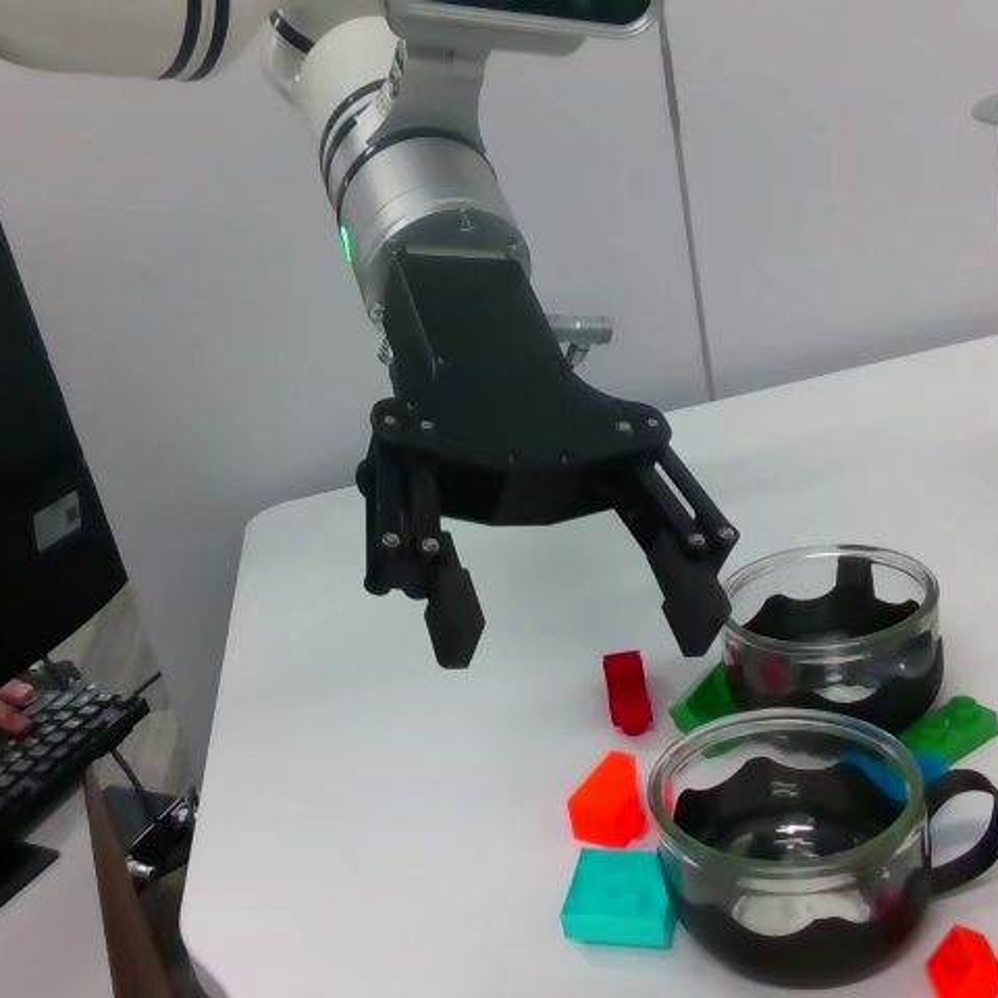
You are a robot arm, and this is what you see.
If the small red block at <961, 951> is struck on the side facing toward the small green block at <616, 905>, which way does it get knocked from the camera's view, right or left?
right
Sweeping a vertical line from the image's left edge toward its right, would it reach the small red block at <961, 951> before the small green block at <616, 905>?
no
